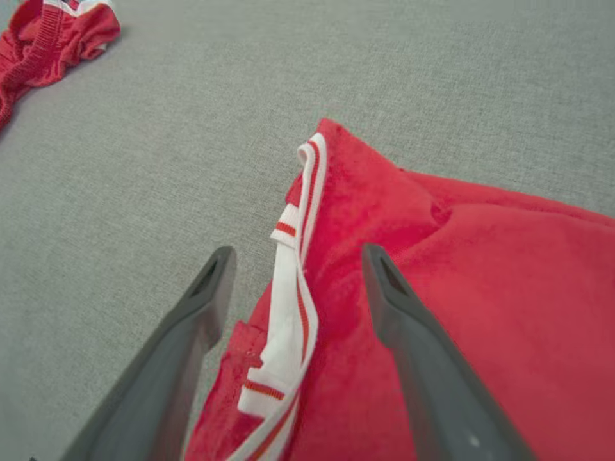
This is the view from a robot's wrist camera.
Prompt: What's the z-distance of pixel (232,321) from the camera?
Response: 0.168 m

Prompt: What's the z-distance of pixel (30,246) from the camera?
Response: 0.223 m

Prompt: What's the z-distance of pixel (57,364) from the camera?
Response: 0.186 m

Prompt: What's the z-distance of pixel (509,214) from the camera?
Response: 0.137 m

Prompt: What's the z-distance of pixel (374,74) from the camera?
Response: 0.222 m

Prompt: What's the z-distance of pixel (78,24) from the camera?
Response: 0.284 m

